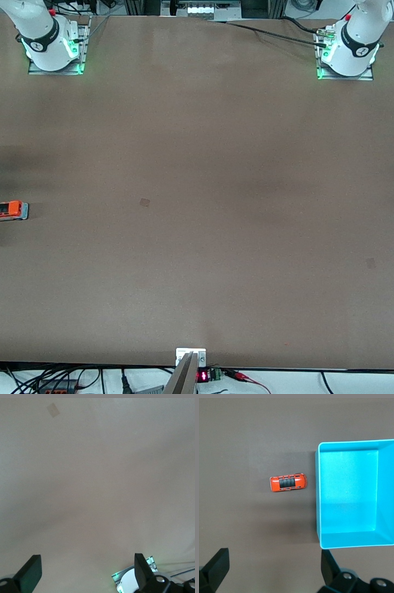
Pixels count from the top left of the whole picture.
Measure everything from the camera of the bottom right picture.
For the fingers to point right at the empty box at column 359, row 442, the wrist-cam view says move up.
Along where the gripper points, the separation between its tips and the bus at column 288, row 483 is 0.348m.
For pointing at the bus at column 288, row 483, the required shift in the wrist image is up.
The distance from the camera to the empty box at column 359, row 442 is 0.434m.
